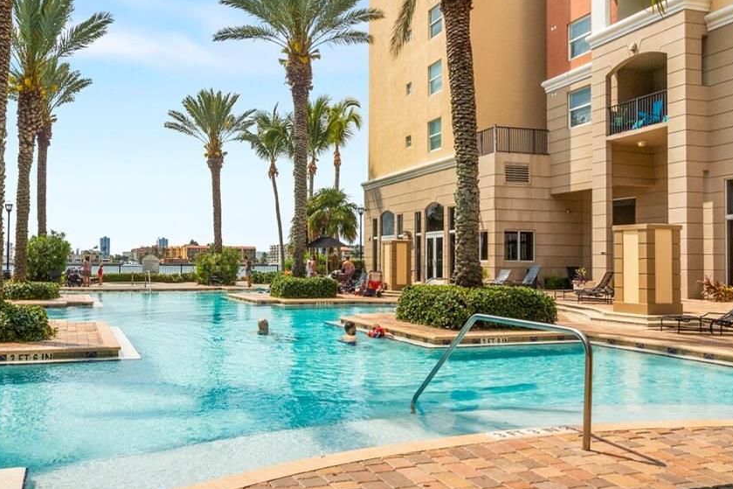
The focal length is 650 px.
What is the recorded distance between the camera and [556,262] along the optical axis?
26994mm

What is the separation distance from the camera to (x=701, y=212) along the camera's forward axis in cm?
2161

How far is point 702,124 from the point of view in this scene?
70.7ft

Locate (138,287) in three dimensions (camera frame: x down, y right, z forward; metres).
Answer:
(2.26, -11.99, 32.92)

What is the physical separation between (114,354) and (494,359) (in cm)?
688

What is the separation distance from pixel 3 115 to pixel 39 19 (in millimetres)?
12989

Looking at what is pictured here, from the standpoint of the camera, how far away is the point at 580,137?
25.9m

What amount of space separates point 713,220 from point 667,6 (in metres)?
6.68

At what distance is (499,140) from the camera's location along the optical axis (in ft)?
87.7

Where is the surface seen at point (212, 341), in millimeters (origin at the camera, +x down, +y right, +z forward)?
(2210, -3525, 14450)

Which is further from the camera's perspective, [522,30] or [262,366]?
[522,30]

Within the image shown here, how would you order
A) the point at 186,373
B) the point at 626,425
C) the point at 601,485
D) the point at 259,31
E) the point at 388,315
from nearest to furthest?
the point at 601,485 → the point at 626,425 → the point at 186,373 → the point at 388,315 → the point at 259,31

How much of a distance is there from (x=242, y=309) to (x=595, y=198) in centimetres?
1289

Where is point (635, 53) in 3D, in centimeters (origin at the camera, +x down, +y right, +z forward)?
(-617, 860, 2290)

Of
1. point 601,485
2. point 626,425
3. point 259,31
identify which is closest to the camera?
point 601,485

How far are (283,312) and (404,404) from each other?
11637 mm

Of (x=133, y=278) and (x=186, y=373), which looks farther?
(x=133, y=278)

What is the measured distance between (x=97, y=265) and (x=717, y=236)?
36.7 meters

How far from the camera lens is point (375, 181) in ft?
113

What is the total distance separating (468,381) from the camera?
33.9 ft

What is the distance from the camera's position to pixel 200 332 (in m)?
15.9

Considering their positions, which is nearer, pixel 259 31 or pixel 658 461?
pixel 658 461

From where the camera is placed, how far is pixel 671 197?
22.0 metres
